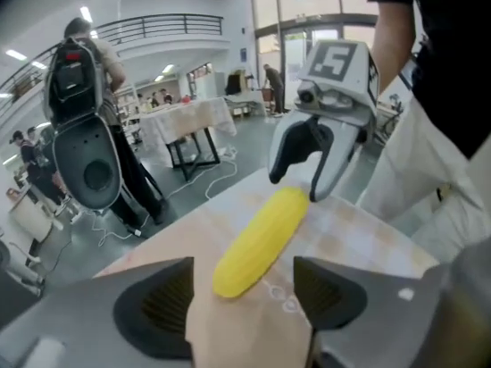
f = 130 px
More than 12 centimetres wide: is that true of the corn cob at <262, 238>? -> No
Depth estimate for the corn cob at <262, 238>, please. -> About 136 millimetres
